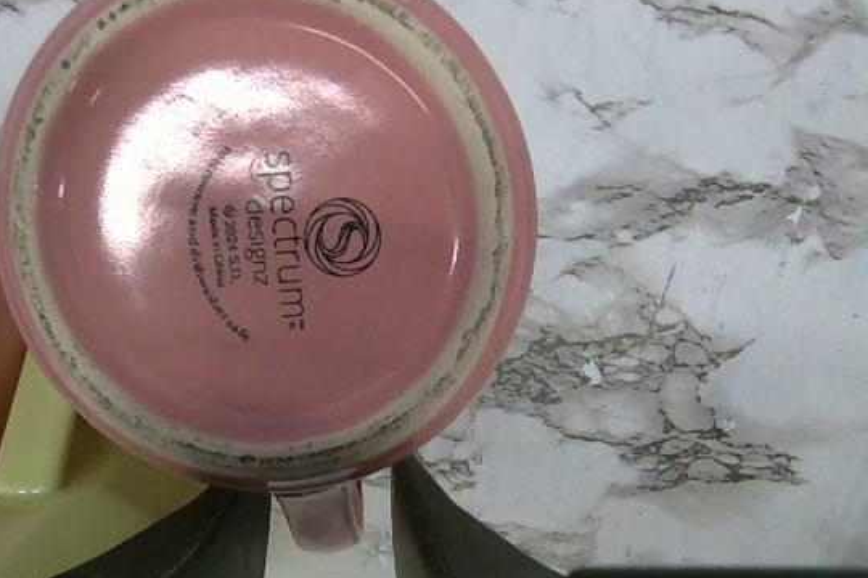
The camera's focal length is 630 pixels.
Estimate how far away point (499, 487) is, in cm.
22.6
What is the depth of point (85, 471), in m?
0.137
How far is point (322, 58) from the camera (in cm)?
9.5
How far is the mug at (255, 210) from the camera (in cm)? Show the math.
Real span ≈ 8.6 cm
Edge pixels: (22, 82), (504, 346)
Span in the image = √((504 − 22)² + (346 − 82)²) = 550 px
Depth = focal length × real span / span in the image = 630 × 8.6 / 550 = 9.9 cm
